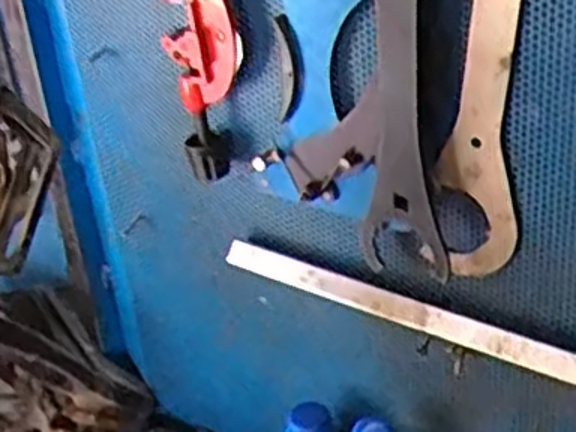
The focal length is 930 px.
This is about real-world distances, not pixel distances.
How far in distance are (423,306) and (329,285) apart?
0.070 metres

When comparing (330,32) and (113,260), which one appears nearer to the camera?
(330,32)

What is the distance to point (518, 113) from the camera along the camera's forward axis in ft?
1.708

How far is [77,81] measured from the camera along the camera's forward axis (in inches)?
28.36

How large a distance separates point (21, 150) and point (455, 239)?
26.4 centimetres

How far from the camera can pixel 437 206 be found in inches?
22.22

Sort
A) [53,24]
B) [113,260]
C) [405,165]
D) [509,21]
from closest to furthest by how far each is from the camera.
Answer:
1. [509,21]
2. [405,165]
3. [53,24]
4. [113,260]

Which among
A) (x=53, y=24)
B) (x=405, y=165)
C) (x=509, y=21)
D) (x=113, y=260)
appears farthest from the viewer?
(x=113, y=260)

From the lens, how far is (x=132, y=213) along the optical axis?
2.501 feet

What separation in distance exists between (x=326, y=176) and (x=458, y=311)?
119 mm

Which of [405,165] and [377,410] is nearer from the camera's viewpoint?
[405,165]

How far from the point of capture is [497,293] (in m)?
0.580

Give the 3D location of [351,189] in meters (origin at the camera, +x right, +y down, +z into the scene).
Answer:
(0.040, -0.017, 0.591)

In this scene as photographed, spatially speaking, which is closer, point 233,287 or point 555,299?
point 555,299

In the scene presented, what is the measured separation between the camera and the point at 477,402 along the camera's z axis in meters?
0.652

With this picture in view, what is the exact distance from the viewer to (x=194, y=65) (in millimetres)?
603

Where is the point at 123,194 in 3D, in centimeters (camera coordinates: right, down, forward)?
(-13.3, -1.8, 75.6)

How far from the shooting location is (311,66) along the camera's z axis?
1.849 ft

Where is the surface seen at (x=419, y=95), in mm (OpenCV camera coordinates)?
(76, -70, 540)

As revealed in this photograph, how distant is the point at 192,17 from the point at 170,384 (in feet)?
1.340

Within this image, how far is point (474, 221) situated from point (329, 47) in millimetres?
137

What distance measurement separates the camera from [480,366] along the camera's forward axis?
2.116ft

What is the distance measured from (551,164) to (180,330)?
406 millimetres
